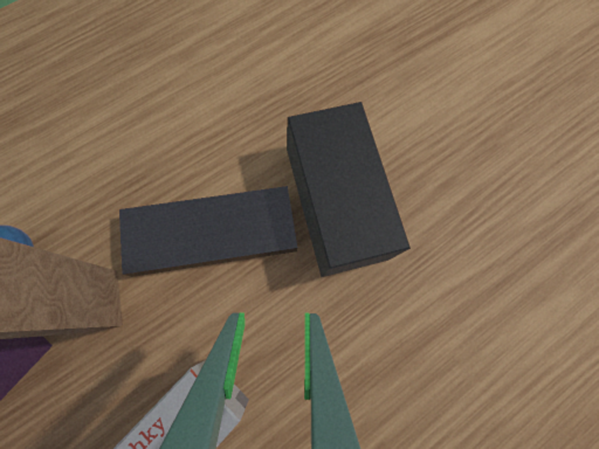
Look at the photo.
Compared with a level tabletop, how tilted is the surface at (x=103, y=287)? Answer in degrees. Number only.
90

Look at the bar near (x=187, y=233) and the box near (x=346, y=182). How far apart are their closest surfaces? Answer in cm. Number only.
0.6

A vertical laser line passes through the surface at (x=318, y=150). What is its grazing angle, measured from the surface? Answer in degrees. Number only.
90

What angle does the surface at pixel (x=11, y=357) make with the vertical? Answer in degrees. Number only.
0

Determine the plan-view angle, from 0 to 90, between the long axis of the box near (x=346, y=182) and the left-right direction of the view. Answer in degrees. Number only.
76

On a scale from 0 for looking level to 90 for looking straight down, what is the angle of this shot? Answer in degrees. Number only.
76

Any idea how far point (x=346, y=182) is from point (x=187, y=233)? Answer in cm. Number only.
8.5

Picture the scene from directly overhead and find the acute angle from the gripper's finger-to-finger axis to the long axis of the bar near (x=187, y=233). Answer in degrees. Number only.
10

